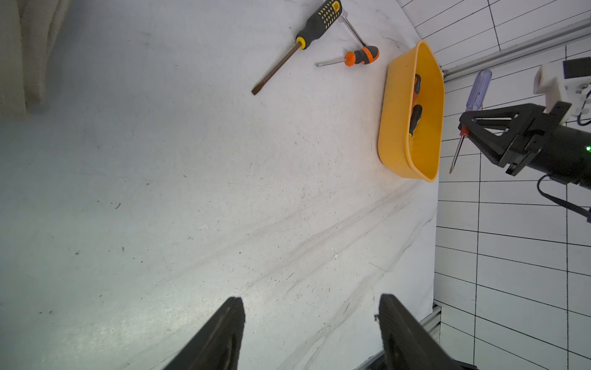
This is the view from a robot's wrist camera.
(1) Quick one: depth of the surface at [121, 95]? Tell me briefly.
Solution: The surface at [121, 95] lies at roughly 6.3 in from the camera.
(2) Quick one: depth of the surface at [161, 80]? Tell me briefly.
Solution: The surface at [161, 80] lies at roughly 7.0 in from the camera.
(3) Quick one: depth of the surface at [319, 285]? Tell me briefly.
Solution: The surface at [319, 285] lies at roughly 12.1 in from the camera.
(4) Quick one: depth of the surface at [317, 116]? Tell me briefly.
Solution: The surface at [317, 116] lies at roughly 11.9 in from the camera.
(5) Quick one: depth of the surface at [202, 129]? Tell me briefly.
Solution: The surface at [202, 129] lies at roughly 7.9 in from the camera.
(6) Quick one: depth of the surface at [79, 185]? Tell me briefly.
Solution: The surface at [79, 185] lies at roughly 5.8 in from the camera.
